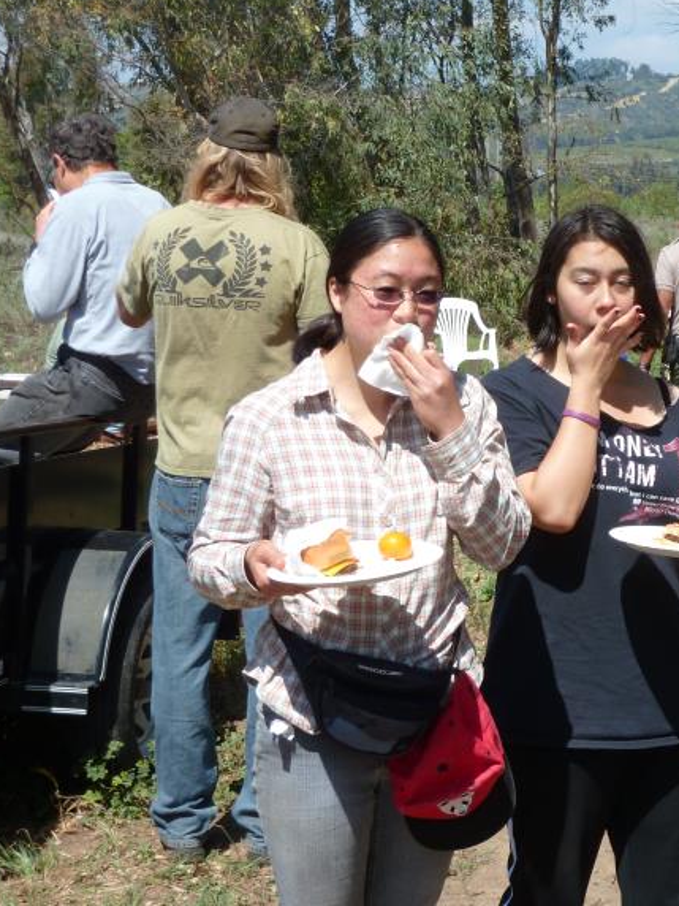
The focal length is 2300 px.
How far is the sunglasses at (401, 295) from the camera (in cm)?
338.0
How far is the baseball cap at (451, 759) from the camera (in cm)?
327.0
